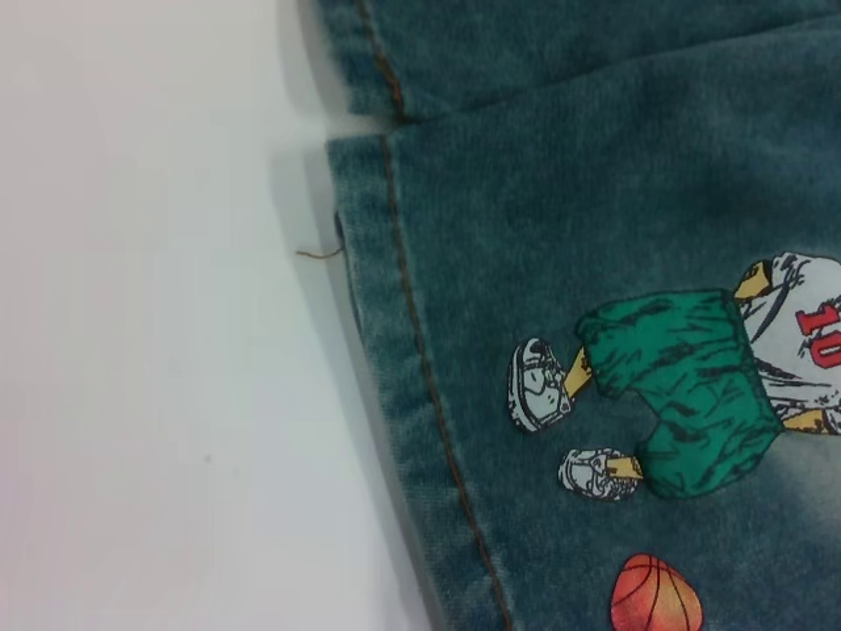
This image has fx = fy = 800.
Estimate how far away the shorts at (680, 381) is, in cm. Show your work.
True size ≈ 5.9 cm
Edges: (648, 296), (720, 487)
Size in the image = sqrt((720 - 648)^2 + (487 - 296)^2) = 204 px
Depth = focal length * true size / size in the image = 800 * 5.9 / 204 = 23.1 cm
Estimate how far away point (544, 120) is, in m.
0.229
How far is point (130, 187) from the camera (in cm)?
19.5
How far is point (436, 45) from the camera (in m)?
0.224
